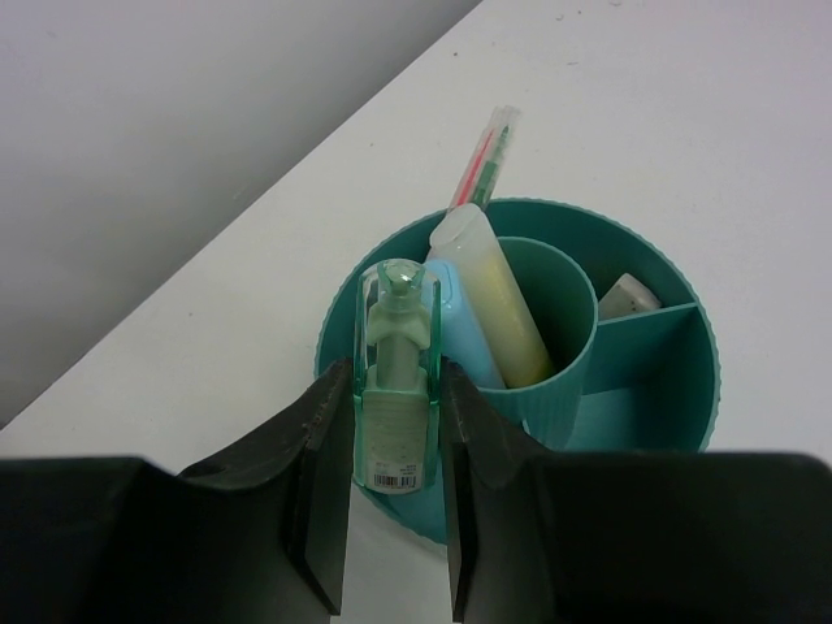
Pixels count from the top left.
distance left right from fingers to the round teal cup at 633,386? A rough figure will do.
Right: 11 centimeters

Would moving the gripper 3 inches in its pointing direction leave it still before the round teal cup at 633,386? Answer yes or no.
No

